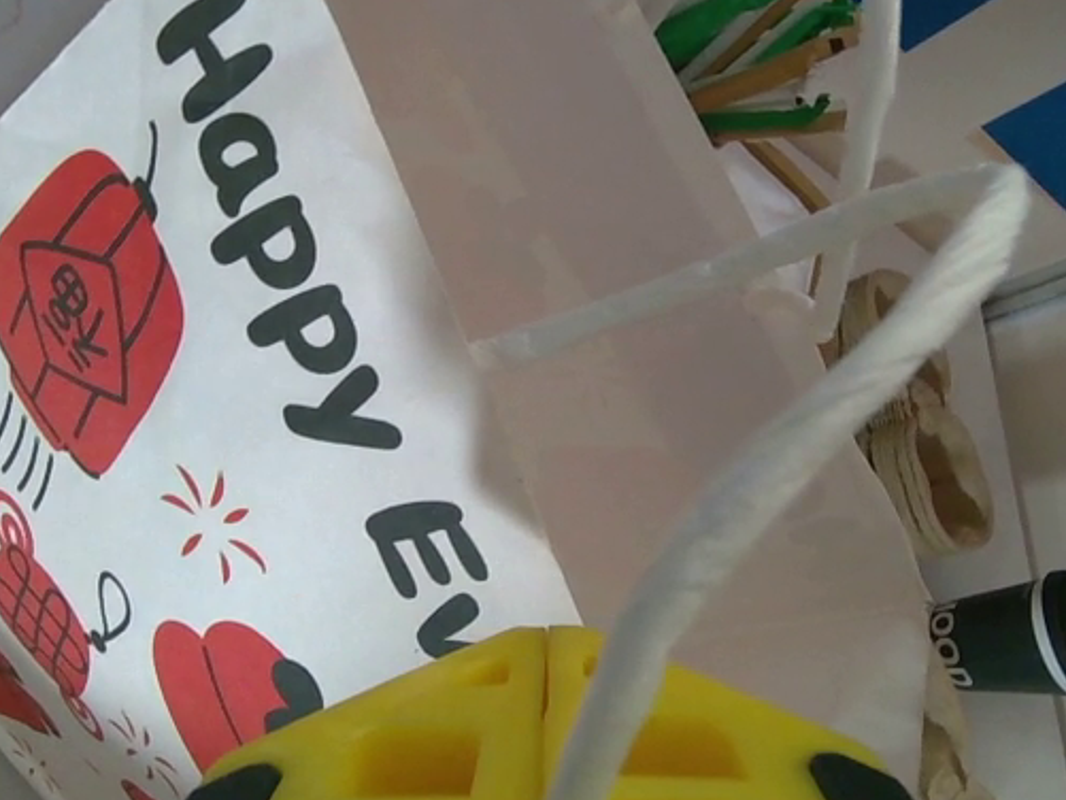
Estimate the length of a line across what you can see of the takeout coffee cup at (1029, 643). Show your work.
Actual size ~ 7.4 cm
Opposite edges: (1029, 584), (1029, 692)
Size in pixels = 692 - 584 = 108 px
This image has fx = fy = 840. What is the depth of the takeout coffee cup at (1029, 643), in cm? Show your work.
Depth = focal length * actual size / size in pixels = 840 * 7.4 / 108 = 57.6 cm
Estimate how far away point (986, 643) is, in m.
0.597
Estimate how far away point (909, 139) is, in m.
0.782
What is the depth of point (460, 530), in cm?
12.0
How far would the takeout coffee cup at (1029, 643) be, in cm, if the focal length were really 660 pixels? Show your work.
Depth = focal length * actual size / size in pixels = 660 * 7.4 / 108 = 45.2 cm
